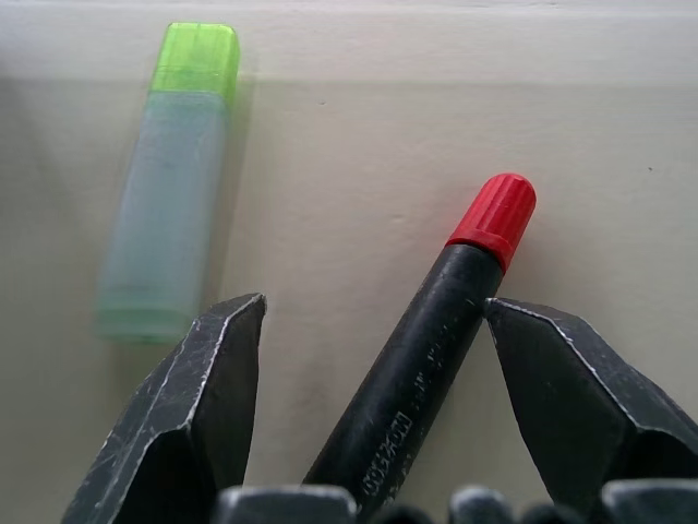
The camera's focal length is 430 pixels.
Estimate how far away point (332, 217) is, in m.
0.135
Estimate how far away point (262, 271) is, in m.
0.124
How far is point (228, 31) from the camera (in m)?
0.150
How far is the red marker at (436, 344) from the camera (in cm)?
10.8
